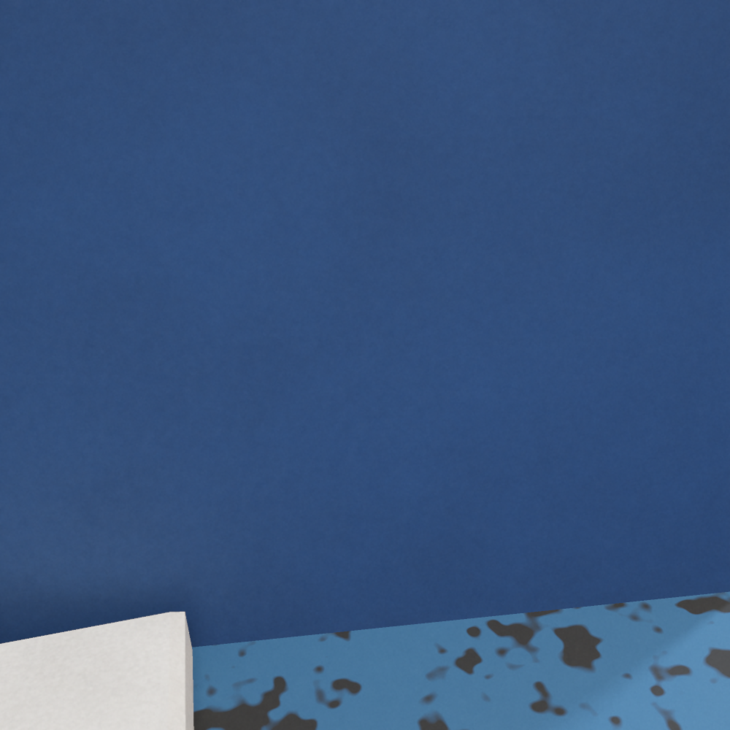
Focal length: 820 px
- Could you estimate how far point (617, 21) is from the camera?
[A] 106 mm [B] 347 mm [C] 191 mm
- A
- Could you estimate how far point (294, 685) is from the camera?
[A] 130 mm [B] 59 mm [C] 87 mm
- A
- What's the range from the camera to point (48, 672)?
[A] 55 mm [B] 119 mm
- B
- Compute the depth of point (128, 658) in camera coordinates.
[A] 48 mm [B] 121 mm [C] 77 mm
- B
- Find the depth of point (177, 74).
[A] 50 mm [B] 217 mm [C] 104 mm
- C
